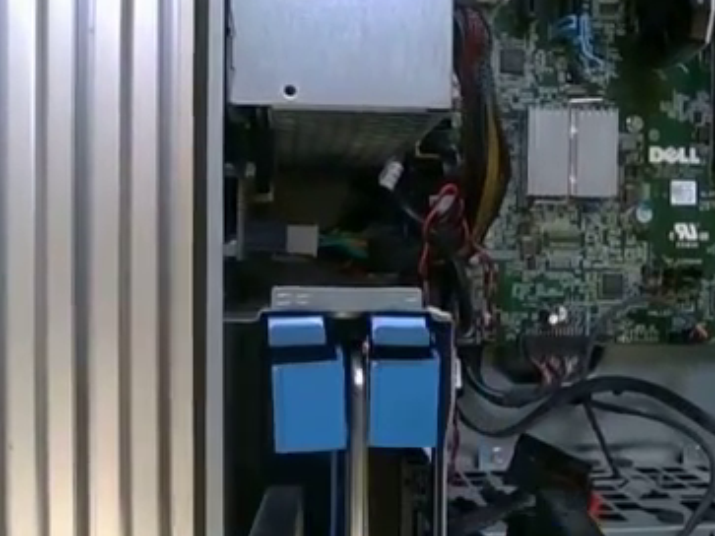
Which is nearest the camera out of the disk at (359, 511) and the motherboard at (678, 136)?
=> The disk is the nearer one.
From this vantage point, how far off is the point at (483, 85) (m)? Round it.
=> Looks like 0.30 meters.
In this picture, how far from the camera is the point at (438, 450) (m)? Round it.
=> The camera is 0.23 meters from the point at (438, 450).
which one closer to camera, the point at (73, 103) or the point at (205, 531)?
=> That would be the point at (205, 531).
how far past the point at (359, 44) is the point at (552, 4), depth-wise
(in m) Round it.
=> Close to 0.15 meters.
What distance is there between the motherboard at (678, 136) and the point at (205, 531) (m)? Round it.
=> Close to 0.29 meters.
